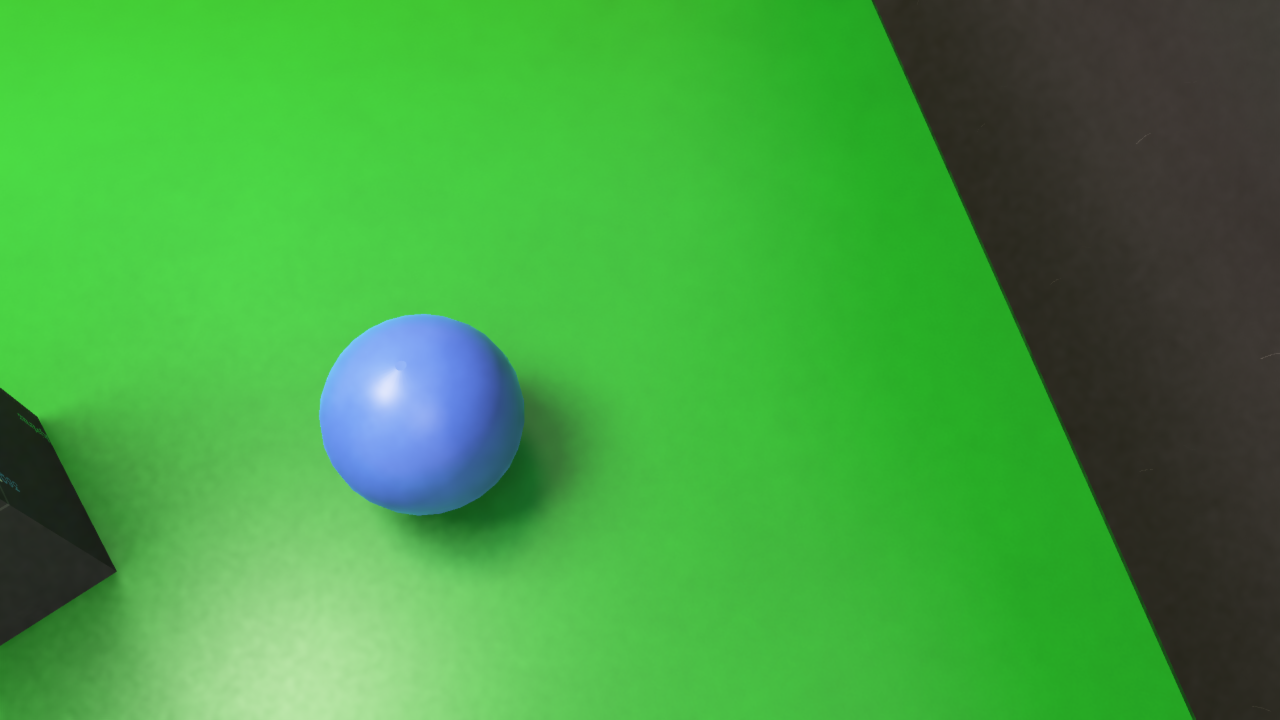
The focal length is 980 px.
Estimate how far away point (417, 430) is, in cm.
25.2
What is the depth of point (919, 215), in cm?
34.5
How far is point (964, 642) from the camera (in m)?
0.273
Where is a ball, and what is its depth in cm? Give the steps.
Pixel: (422, 414)
Opposite edges: (326, 383), (518, 446)
Size in the image = sqrt((518 - 326)^2 + (446 - 383)^2) = 202 px
Actual size: about 5.4 cm
Depth = focal length * actual size / size in the image = 980 * 5.4 / 202 = 26.2 cm
